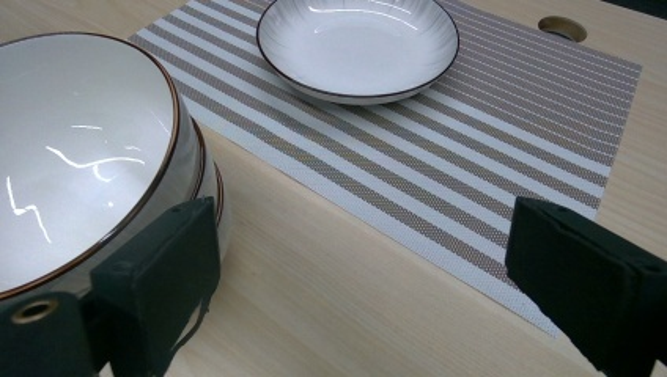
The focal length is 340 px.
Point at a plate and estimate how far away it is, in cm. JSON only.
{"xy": [359, 51], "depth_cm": 33.1}
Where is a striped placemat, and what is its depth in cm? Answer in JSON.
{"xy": [425, 161], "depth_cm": 26.9}
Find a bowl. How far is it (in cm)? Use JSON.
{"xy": [104, 159], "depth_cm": 16.6}
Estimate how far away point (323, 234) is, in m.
0.236
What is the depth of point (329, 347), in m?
0.198
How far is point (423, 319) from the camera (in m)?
0.206
